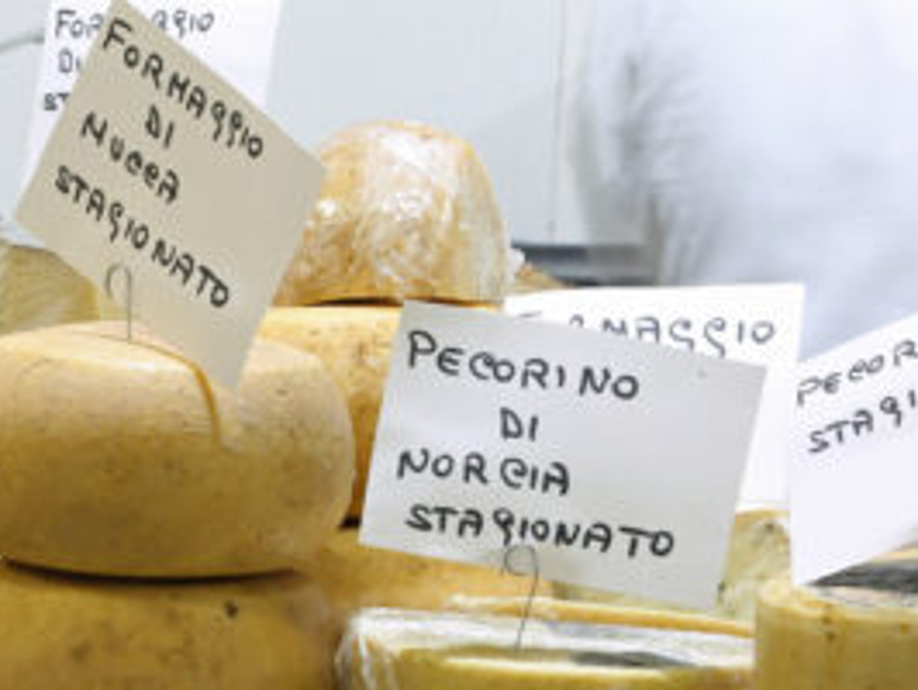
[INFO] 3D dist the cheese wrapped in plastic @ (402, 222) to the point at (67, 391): 0.30m
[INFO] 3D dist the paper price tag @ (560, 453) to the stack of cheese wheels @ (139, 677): 0.23m
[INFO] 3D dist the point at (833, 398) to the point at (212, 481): 0.30m
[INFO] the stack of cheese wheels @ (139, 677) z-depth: 1.81m
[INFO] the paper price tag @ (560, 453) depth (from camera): 1.81m
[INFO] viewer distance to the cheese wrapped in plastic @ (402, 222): 2.03m
